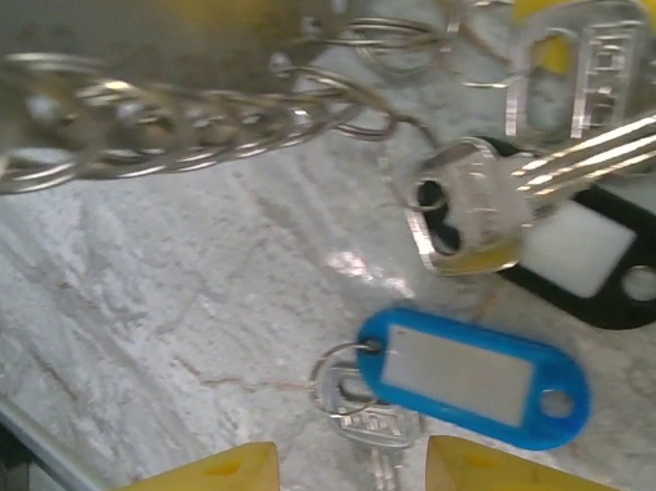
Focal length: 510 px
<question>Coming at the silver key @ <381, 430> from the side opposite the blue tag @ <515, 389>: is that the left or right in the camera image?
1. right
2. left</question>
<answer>2</answer>
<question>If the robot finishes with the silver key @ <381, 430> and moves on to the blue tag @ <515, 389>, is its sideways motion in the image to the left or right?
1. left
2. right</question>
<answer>2</answer>
